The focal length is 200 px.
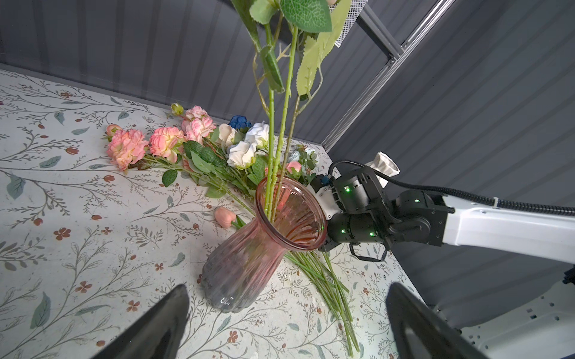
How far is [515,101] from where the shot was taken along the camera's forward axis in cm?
55.7

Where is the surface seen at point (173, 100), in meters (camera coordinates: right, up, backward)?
(-0.330, 0.216, -0.583)

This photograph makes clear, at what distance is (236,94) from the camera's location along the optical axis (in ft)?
2.122

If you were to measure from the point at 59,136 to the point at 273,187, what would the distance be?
40.5 cm

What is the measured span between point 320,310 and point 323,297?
2.7cm

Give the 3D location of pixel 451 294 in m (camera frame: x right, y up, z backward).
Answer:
(0.525, -0.341, -0.643)

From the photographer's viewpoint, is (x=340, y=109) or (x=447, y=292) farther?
(x=340, y=109)

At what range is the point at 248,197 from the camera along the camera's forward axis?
50.3cm

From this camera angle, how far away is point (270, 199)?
24.3 centimetres

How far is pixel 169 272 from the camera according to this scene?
31.8 centimetres

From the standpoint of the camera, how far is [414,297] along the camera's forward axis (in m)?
0.081

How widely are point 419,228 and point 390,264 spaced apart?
448mm

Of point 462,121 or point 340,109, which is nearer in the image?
point 462,121

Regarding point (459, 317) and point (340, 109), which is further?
point (340, 109)

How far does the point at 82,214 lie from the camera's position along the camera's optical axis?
0.991ft

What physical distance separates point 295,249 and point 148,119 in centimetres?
48.9

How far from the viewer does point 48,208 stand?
285 mm
